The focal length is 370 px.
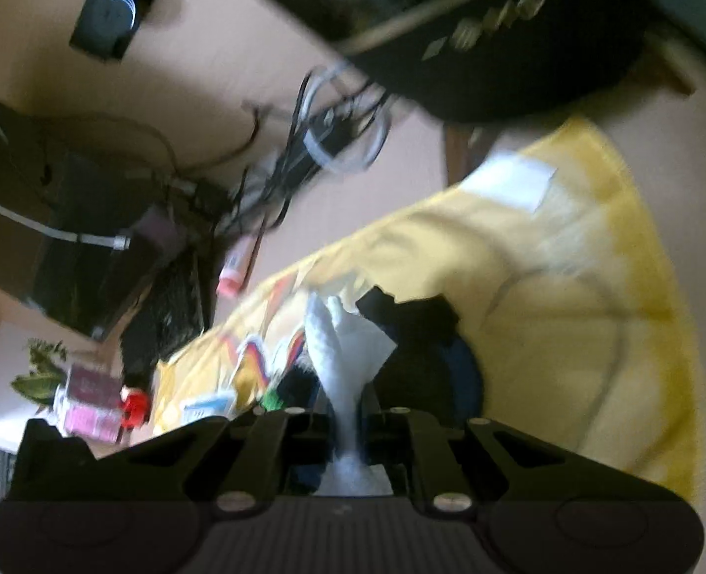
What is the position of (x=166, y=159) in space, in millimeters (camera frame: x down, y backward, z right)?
(-208, -510, -293)

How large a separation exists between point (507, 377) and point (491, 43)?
6.84 inches

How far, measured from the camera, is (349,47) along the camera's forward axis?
0.171 m

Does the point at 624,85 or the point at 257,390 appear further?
the point at 257,390

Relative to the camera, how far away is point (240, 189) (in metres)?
0.523

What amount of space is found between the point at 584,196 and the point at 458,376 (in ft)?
0.448

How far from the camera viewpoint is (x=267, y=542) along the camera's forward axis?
0.043 m

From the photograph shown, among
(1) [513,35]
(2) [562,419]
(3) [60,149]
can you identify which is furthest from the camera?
(3) [60,149]

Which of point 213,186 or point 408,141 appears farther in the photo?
point 213,186

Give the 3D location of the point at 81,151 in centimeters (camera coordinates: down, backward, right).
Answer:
(-16.6, -32.5, -31.4)

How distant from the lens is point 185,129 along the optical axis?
46.5 cm

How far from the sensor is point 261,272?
0.452 metres

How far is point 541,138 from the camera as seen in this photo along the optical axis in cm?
22.7

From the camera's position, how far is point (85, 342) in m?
1.170

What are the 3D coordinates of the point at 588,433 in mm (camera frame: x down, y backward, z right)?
(71, -147, 119)

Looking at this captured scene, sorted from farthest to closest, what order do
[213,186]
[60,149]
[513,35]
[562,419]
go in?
[213,186] → [60,149] → [562,419] → [513,35]

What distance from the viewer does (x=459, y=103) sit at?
0.621ft

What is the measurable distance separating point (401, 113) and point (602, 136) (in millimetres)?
228

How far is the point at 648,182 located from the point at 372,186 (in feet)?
0.819

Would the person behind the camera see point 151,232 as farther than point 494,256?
Yes

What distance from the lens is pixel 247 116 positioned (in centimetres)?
45.5

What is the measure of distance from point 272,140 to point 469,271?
1.244 feet

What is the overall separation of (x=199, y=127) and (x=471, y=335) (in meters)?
0.463
